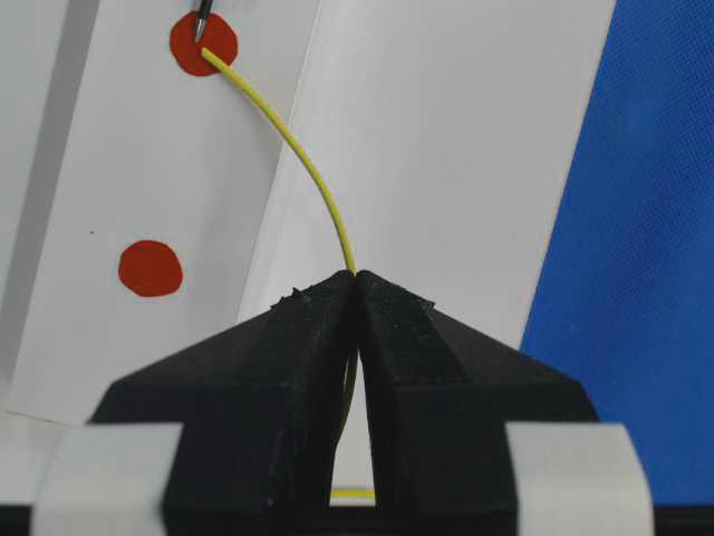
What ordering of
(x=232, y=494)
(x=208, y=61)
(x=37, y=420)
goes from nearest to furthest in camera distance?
(x=232, y=494) < (x=208, y=61) < (x=37, y=420)

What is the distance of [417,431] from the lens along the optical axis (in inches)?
2.75

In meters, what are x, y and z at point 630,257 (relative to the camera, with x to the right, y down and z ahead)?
(0.094, -0.002, 0.232)

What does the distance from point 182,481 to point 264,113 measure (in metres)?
0.132

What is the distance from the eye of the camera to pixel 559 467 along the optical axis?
0.065m

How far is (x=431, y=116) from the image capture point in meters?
0.218

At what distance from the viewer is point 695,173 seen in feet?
0.756

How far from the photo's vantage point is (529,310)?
22.9cm

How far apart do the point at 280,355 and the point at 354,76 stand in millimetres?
143

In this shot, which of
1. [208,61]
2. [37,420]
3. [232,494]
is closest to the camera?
[232,494]

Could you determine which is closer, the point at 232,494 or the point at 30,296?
the point at 232,494

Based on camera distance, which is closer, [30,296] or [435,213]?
[30,296]

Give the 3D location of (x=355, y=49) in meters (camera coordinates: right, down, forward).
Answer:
(0.003, -0.064, 0.213)

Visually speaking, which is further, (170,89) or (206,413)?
(170,89)

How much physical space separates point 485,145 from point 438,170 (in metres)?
0.017

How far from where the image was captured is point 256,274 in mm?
217

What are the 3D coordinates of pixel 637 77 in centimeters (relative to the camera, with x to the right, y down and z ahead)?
(9.3, -5.9, 22.6)

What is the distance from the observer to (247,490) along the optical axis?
0.061 meters

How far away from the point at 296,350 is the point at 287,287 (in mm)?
129

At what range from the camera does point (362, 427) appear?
0.740 ft

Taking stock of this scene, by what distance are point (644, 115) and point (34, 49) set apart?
186mm

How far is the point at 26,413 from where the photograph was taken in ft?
0.639

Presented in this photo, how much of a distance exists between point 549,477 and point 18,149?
0.185 meters
